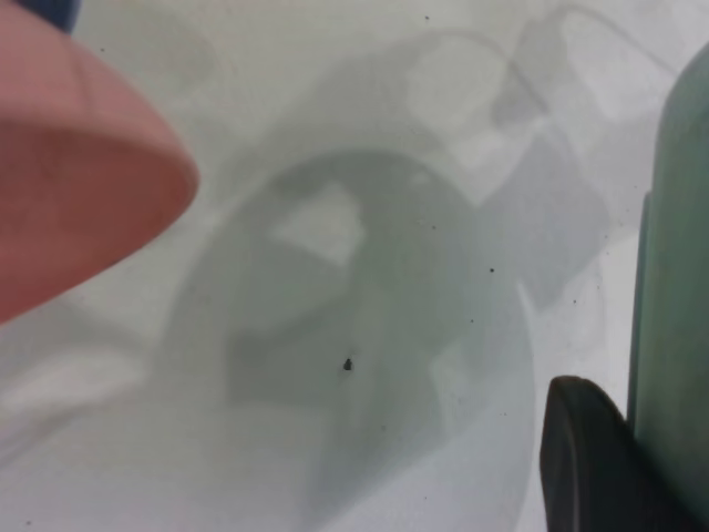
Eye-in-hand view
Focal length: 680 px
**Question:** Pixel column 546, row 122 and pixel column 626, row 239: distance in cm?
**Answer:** 8.5 centimetres.

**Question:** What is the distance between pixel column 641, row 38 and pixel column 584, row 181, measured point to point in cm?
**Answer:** 11.3 centimetres.

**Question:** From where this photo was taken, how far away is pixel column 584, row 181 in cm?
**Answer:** 36.9 centimetres.

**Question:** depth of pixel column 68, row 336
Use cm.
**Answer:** 21.5 centimetres.

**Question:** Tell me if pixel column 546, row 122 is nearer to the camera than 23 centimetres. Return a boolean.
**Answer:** False

